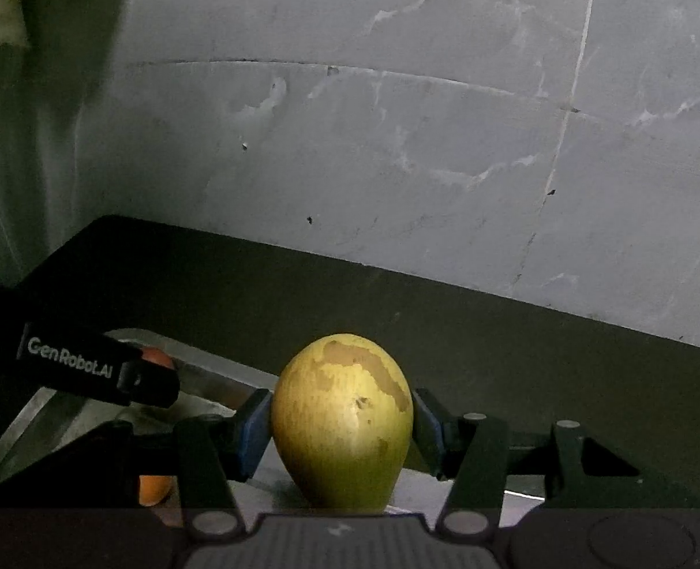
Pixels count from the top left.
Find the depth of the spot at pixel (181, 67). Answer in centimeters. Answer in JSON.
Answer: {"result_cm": 25.2}
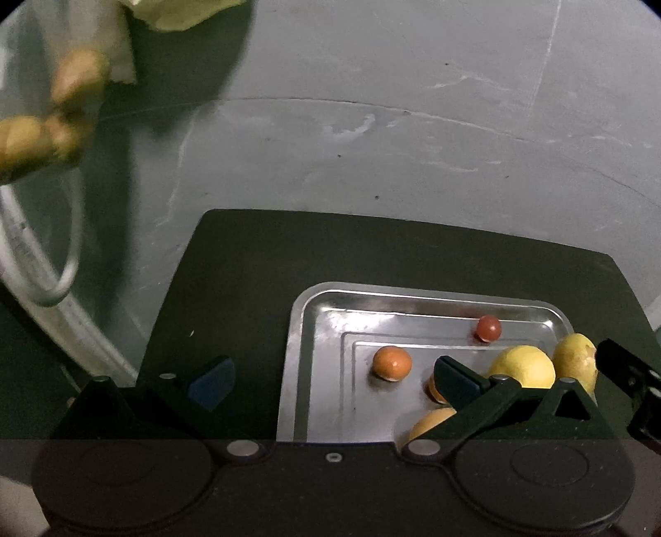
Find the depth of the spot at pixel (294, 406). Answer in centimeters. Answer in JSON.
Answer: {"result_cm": 19.5}
